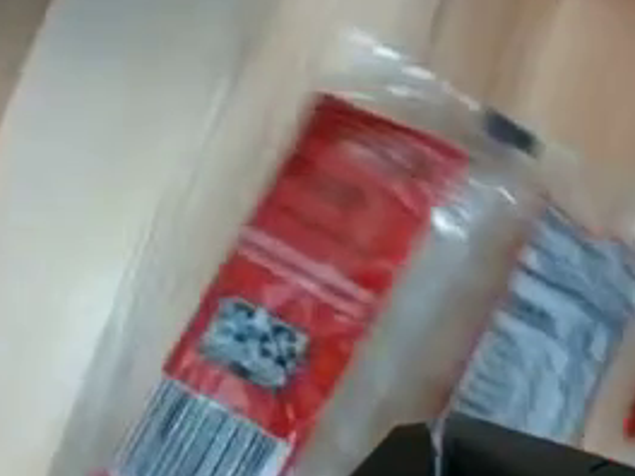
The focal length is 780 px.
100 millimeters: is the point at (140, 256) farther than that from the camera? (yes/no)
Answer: Yes
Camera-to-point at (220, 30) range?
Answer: 228 millimeters
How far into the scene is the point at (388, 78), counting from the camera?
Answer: 228 millimeters
